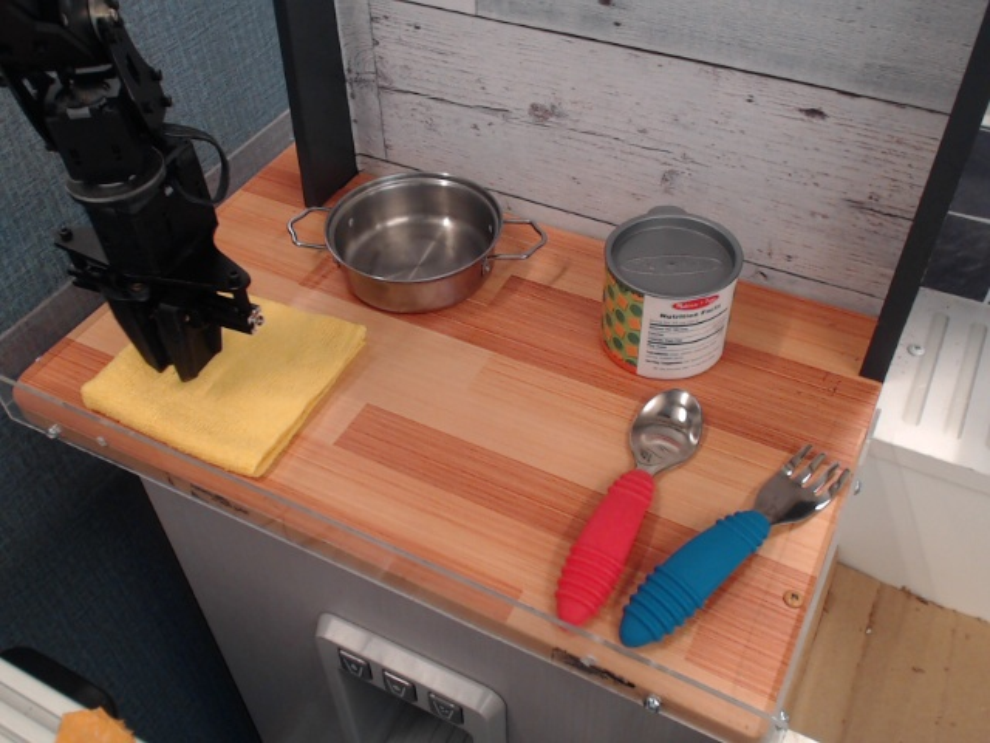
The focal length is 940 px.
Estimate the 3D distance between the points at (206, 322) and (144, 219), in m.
0.062
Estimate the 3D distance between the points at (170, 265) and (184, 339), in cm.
3.6
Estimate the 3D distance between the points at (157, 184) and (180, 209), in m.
0.027
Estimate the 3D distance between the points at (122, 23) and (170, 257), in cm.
10.2
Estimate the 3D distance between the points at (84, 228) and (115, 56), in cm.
11.9
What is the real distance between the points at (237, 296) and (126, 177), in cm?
6.7
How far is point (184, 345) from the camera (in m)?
0.438
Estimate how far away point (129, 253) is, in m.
0.408
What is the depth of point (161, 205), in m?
0.402
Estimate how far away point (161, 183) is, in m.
0.391
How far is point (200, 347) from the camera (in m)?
0.441
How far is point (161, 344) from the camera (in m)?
0.463
